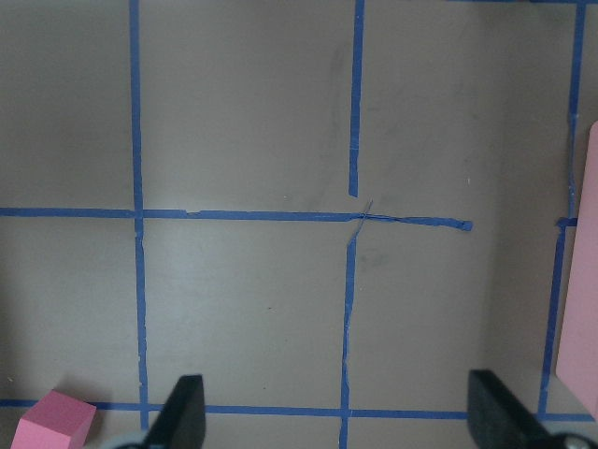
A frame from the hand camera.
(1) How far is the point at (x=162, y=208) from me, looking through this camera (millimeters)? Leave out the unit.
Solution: 493
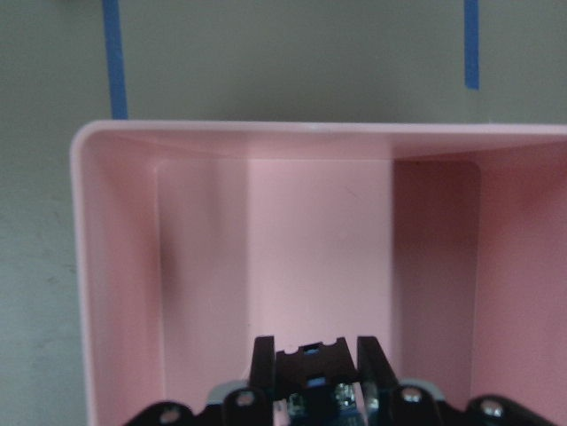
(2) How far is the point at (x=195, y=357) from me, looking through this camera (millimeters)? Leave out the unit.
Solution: 273
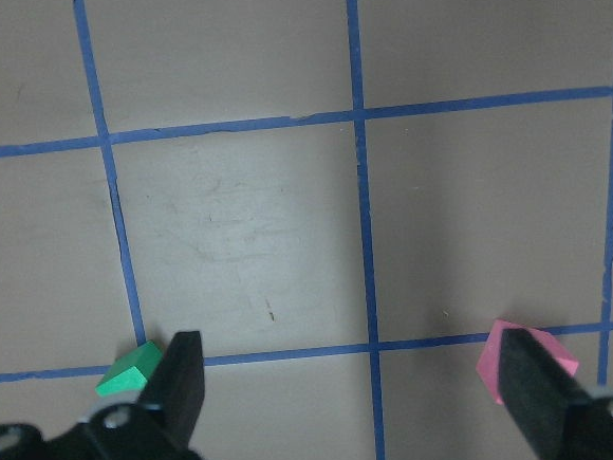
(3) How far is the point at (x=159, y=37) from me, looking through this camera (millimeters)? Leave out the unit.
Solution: 440
